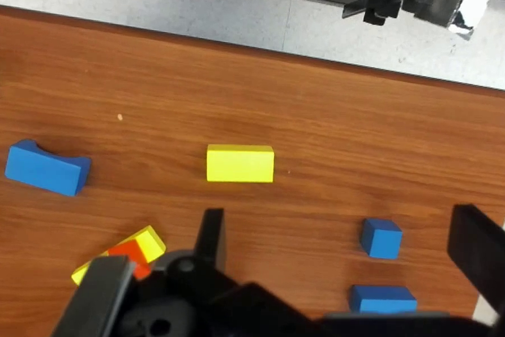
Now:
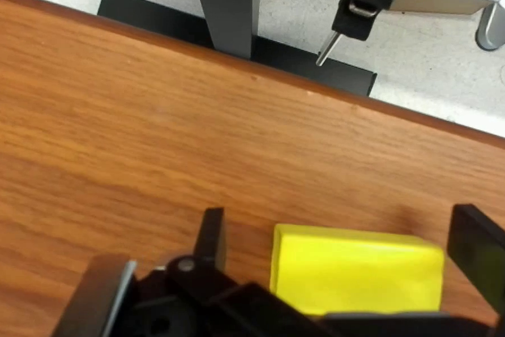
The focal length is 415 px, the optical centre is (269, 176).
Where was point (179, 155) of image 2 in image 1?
[316, 115]
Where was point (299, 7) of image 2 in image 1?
out of view
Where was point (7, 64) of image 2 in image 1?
[235, 84]
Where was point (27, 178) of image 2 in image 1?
[249, 134]
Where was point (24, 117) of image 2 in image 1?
[245, 107]
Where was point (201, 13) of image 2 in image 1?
out of view
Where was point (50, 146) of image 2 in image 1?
[258, 119]
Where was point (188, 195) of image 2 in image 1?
[321, 132]
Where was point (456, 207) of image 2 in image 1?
on the gripper
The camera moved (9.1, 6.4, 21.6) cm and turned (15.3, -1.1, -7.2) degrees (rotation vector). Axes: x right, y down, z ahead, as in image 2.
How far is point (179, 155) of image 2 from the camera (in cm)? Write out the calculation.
In image 1: (316, 115)
Lens distortion: small
Without the rotation = (316, 115) rotated by (-15.3, 1.1, 7.2) degrees = (324, 233)
Parallax in x = 324 − 179 = 145 px
Pixels from centre = 324 − 269 = 55 px
Depth = (focal length × move right − pixels from centre × move ahead) / parallax = (415 × 9.1 − 55 × 21.6) / 145 = (3776.5 − 1188) / 145 = 2588.5 / 145 = 17.9 cm
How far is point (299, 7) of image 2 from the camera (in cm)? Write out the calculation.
In image 1: out of view, so can't triangulate
Estimated depth ≈ 96.6 cm
